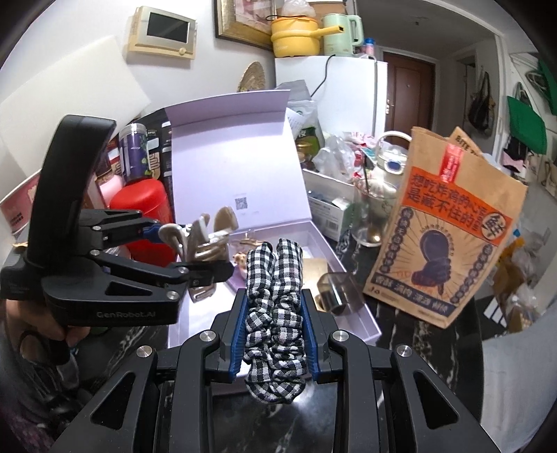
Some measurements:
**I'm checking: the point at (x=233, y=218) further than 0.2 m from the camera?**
No

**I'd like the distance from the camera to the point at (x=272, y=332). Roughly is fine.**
10 cm

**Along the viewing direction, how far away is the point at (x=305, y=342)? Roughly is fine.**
9 cm

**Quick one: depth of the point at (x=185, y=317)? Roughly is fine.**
26 cm

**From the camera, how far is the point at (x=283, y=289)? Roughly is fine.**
11 cm

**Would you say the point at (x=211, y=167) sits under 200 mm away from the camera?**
No

